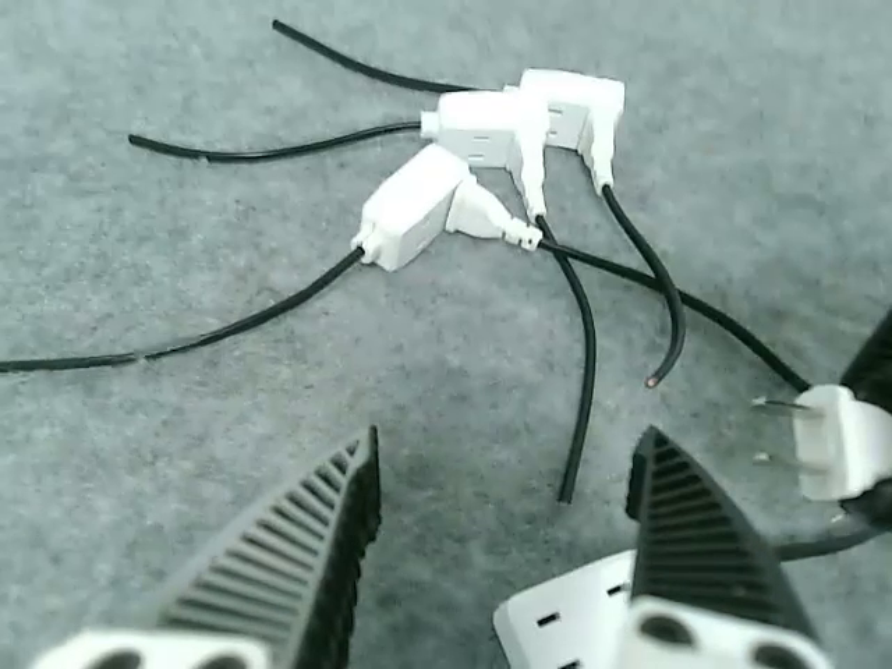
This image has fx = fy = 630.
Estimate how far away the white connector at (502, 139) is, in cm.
27.2
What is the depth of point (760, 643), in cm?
7.2
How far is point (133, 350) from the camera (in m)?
0.22
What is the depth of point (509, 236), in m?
0.26
